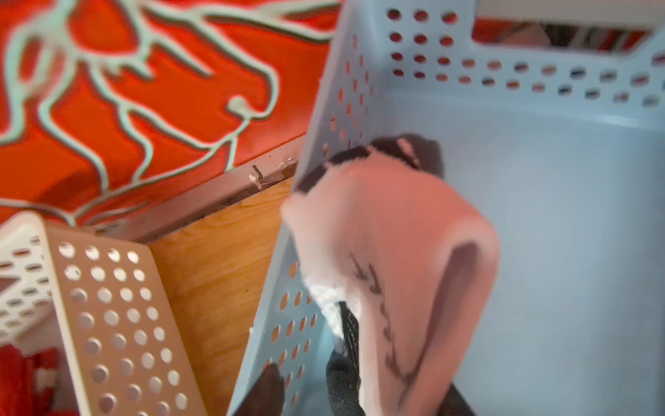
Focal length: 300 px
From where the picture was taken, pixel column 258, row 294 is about 23.4 centimetres away.
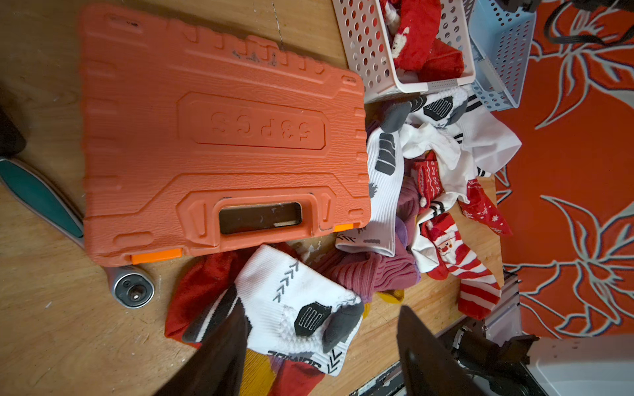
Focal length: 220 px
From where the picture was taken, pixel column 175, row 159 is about 18.0 centimetres away.
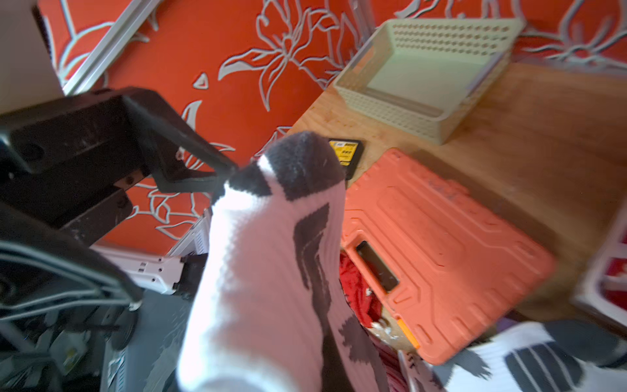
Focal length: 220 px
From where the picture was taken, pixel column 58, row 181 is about 10.1 centimetres away.
